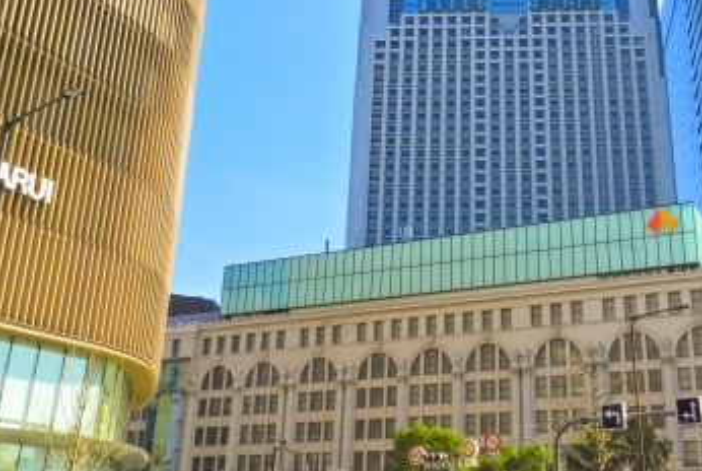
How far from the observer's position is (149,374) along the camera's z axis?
141 ft

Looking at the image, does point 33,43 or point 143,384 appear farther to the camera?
point 143,384

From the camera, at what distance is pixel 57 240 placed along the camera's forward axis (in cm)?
3620

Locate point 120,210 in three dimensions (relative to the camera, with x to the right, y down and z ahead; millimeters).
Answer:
(-10391, -1195, 39225)

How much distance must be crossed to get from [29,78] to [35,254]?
7395mm

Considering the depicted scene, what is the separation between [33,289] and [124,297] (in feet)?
16.1

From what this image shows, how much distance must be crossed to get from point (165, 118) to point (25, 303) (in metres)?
12.3

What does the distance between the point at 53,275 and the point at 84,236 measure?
2254mm

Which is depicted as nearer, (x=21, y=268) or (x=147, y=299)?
(x=21, y=268)

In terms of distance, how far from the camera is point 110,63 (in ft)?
131

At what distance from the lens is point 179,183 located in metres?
45.7

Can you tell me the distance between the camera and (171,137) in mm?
43569

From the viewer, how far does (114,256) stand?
3871cm

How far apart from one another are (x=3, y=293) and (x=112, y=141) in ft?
29.0

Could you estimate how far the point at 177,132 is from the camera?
44.3 m

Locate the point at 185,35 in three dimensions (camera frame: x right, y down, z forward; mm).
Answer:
(-8769, -10783, 45394)

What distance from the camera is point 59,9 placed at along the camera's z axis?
37.9 meters

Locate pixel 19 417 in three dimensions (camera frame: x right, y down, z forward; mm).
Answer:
(-13304, 7338, 35607)

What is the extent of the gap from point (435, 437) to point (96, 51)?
38199mm

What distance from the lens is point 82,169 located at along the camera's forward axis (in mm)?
37617
